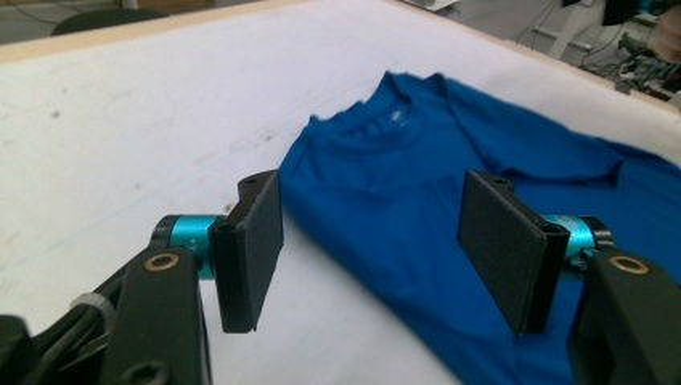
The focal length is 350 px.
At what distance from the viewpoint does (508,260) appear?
81mm

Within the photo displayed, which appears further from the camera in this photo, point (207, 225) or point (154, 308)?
point (207, 225)

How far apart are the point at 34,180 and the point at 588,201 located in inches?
14.99

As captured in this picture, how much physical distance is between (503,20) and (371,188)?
343.7cm

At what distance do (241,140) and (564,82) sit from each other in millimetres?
431

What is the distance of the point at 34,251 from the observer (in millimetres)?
171

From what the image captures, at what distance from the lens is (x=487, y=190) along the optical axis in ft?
0.30

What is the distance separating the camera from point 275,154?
253mm

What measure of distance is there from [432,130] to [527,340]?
18.4 cm

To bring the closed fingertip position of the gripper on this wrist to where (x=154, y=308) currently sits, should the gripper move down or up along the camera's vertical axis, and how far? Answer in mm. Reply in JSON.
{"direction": "down", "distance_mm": 17}

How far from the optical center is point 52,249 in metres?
0.17

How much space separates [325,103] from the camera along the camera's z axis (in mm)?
316

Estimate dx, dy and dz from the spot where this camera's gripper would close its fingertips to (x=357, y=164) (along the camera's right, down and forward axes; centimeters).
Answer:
(0.2, -2.2, 14.4)

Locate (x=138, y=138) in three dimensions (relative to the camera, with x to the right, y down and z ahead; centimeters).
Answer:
(-14.1, -3.8, 24.3)

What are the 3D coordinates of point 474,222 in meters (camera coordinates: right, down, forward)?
(0.038, 0.008, 0.098)

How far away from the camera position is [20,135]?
8.95 inches

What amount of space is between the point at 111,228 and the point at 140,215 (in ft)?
0.05

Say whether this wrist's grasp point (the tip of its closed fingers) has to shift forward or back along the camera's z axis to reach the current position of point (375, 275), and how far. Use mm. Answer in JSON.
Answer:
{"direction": "forward", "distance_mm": 71}

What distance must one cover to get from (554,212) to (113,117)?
0.33m

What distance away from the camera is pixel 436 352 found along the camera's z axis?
0.544ft

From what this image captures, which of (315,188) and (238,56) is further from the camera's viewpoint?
(238,56)

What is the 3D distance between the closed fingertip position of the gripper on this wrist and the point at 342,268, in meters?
0.09

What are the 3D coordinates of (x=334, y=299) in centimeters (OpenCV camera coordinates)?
(-0.3, 5.5, 17.9)

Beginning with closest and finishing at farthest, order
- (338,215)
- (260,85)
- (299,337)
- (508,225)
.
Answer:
(508,225) < (299,337) < (338,215) < (260,85)

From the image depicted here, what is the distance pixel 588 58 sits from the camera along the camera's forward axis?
2.62 m

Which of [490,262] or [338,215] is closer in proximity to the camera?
[490,262]

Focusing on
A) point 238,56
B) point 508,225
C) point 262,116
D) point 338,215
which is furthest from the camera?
point 238,56
